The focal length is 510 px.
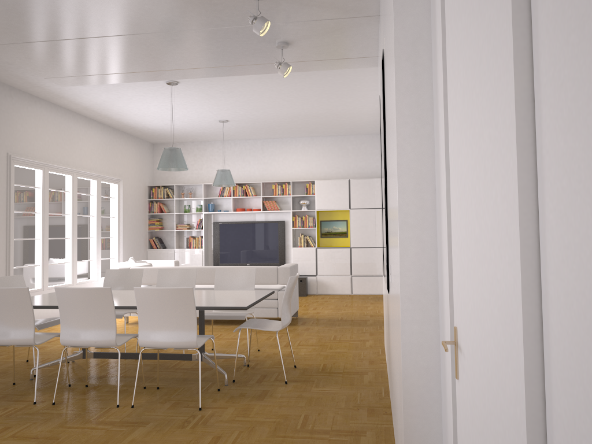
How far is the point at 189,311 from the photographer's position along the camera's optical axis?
3905mm

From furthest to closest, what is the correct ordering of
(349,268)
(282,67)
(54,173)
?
(349,268) > (54,173) > (282,67)

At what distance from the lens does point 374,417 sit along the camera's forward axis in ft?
12.0

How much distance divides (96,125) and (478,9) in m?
9.51

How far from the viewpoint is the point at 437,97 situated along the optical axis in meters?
2.11

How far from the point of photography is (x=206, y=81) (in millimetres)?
7276

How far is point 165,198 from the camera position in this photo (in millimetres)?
11744

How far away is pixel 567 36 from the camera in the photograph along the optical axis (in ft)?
2.36

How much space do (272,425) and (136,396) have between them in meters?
1.33

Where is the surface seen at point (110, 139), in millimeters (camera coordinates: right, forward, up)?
(-3675, 10135, 1428)

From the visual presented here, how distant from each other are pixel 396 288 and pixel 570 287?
1.80 metres

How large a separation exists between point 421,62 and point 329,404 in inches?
108

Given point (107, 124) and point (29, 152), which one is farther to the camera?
point (107, 124)

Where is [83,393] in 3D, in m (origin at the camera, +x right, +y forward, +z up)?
(-1.79, 4.32, -1.53)

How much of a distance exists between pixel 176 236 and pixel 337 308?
14.8ft

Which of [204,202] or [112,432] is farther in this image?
[204,202]

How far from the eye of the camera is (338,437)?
3.31 metres

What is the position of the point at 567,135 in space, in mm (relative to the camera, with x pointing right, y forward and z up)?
(385, 727, 107)

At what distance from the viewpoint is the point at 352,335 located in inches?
261

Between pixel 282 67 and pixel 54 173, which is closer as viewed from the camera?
pixel 282 67

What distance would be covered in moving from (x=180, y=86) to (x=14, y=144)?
252 centimetres

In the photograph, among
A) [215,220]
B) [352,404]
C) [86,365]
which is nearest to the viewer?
[352,404]

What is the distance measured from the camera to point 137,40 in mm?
5251
